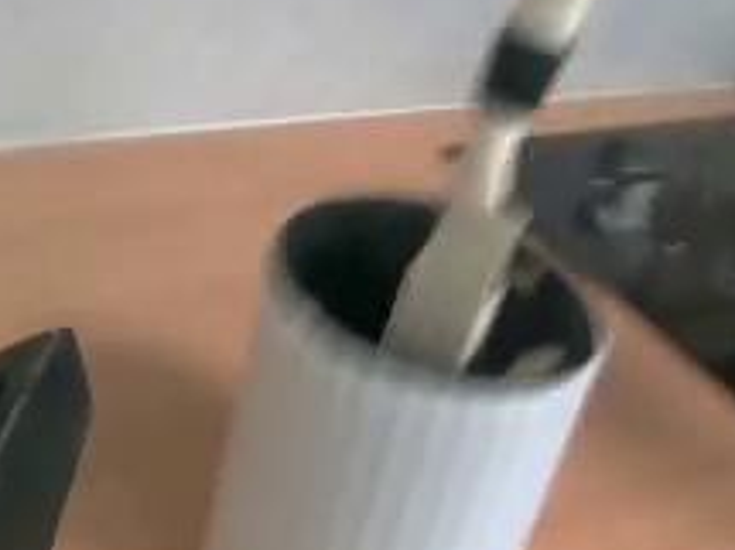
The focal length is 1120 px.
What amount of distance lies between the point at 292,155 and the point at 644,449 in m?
0.375

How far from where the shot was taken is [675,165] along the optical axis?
1068 mm

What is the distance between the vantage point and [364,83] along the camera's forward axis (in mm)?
994

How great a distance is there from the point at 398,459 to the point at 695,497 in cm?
34.7

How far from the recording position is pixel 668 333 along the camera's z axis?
82.1 centimetres

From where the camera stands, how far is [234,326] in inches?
27.21

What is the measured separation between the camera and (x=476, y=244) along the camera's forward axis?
415mm

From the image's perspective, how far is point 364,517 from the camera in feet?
1.347

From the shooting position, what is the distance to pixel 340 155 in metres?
0.923

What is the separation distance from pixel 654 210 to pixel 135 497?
583mm

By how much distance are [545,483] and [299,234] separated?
5.47 inches

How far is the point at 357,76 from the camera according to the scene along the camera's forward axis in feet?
3.238

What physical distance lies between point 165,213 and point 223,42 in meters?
0.178

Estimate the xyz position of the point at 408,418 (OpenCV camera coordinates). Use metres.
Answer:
(0.015, 0.050, 0.381)

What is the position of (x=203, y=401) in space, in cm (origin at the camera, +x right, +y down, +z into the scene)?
(-9.2, 7.2, 63.1)

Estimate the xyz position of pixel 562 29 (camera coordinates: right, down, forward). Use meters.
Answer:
(0.070, -0.087, 0.402)

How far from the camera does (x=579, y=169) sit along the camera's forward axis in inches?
39.78
